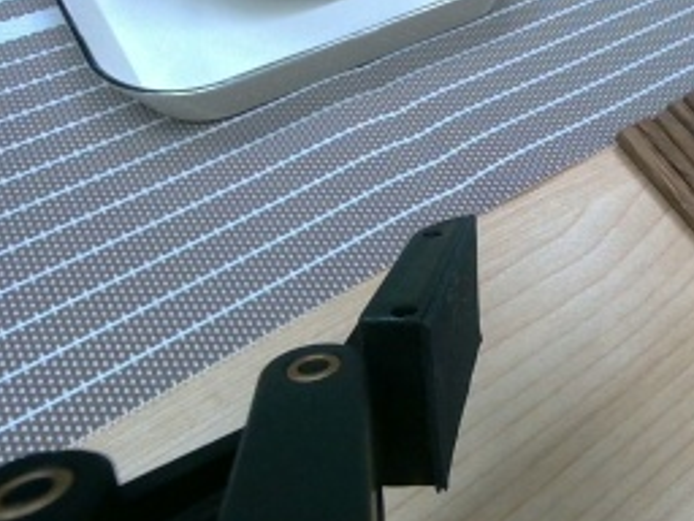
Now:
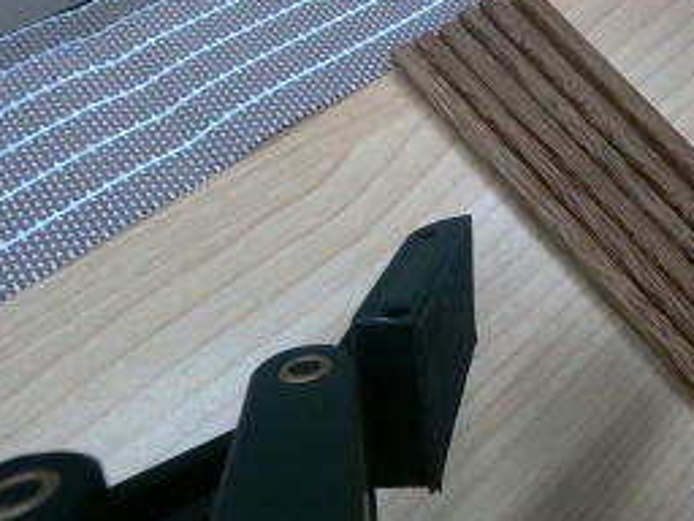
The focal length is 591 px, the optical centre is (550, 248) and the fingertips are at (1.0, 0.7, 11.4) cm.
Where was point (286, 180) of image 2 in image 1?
[539, 224]
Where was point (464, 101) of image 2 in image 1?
[681, 178]
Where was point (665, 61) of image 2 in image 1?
out of view
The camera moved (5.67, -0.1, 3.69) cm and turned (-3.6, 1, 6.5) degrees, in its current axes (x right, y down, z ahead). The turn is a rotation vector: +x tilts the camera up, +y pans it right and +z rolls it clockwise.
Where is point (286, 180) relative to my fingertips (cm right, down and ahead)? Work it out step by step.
Same point in image 1: (539, 224)
Lens distortion: small
Without the rotation = (539, 224) rotated by (3.6, -1, -6.5) degrees = (524, 189)
Parallax in x = 524 - 286 = 238 px
Pixels from centre = 524 - 550 = -26 px
Depth = (focal length * move right - pixels from centre * move ahead) / parallax = (591 * 5.67 - (-26) * 3.69) / 238 = (3350.97 - (-95.94)) / 238 = 3446.91 / 238 = 14.5 cm
Right of the camera = (x - centre x) * depth / focal length = (286 - 550) * 14.5 / 591 = -6.5 cm
Down from the camera = (y - centre y) * depth / focal length = (180 - 248) * 14.5 / 591 = -1.7 cm
Offset = (right, down, depth) - fingertips = (-6.5, -1.7, 14.5) - (1.0, 0.7, 11.4) = (-7.5, -2.4, 3.1) cm
Between the fingers? no
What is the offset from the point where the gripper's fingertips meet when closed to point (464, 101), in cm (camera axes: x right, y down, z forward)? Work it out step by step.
Same point in image 1: (681, 178)
Lens distortion: small
Without the rotation = (681, 178) rotated by (3.6, -1, -6.5) degrees = (661, 126)
Parallax in x = 661 - 464 = 197 px
Pixels from centre = 661 - 550 = 111 px
Depth = (focal length * move right - pixels from centre * move ahead) / parallax = (591 * 5.67 - 111 * 3.69) / 197 = (3350.97 - 409.59) / 197 = 2941.38 / 197 = 14.9 cm
Right of the camera = (x - centre x) * depth / focal length = (464 - 550) * 14.9 / 591 = -2.2 cm
Down from the camera = (y - centre y) * depth / focal length = (101 - 248) * 14.9 / 591 = -3.7 cm
Offset = (right, down, depth) - fingertips = (-2.2, -3.7, 14.9) - (1.0, 0.7, 11.4) = (-3.2, -4.4, 3.5) cm
Between the fingers? no
